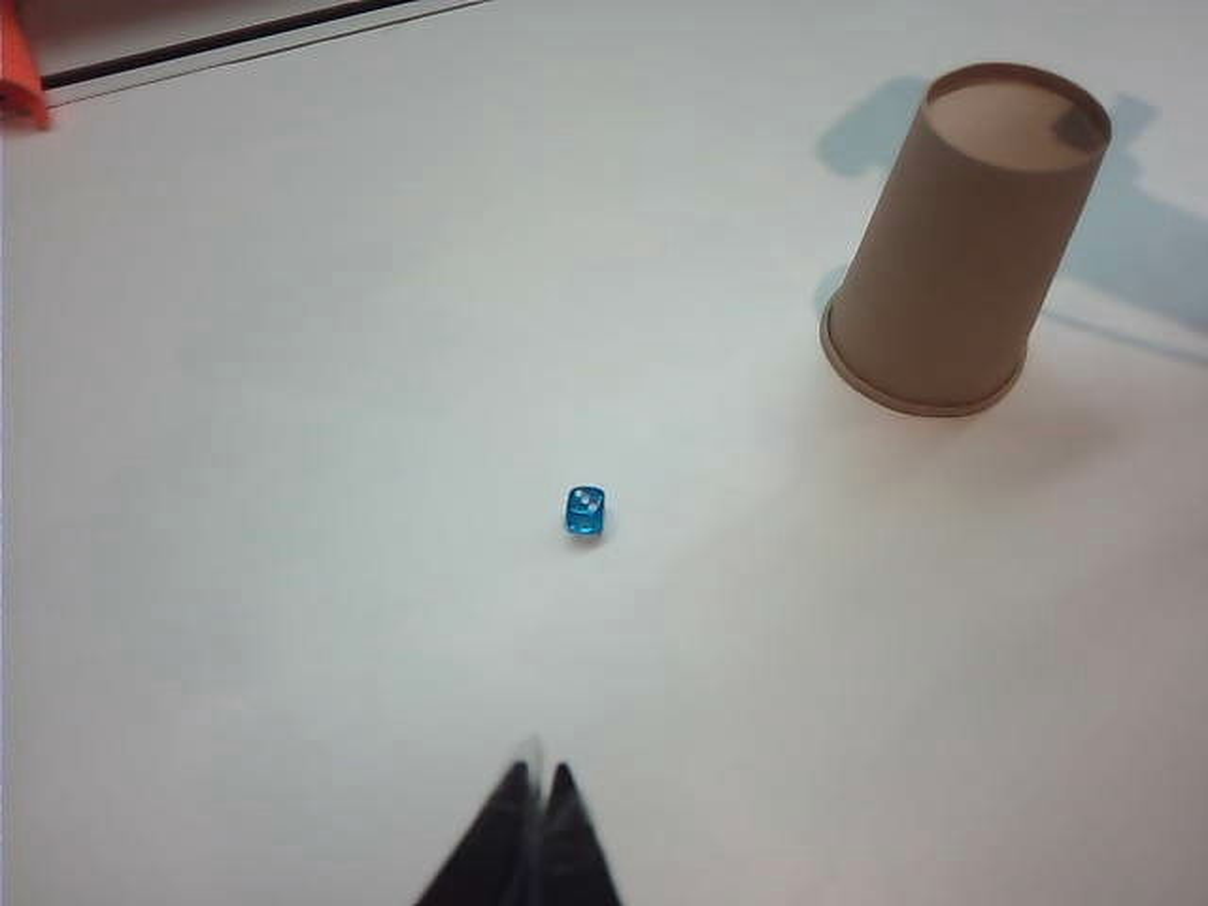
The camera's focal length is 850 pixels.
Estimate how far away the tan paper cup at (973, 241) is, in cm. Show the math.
Physical span ≈ 5.7 cm
Edge pixels: (879, 198), (1051, 277)
Span in pixels = sqrt((1051 - 879)^2 + (277 - 198)^2) = 189 px
Depth = focal length * physical span / span in pixels = 850 * 5.7 / 189 = 25.6 cm
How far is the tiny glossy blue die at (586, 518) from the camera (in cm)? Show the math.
Physical span ≈ 1.5 cm
Edge pixels: (586, 487), (586, 535)
Span in pixels = 535 - 487 = 48 px
Depth = focal length * physical span / span in pixels = 850 * 1.5 / 48 = 26.6 cm
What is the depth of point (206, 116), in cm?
39.7
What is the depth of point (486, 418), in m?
0.30
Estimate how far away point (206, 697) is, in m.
0.24
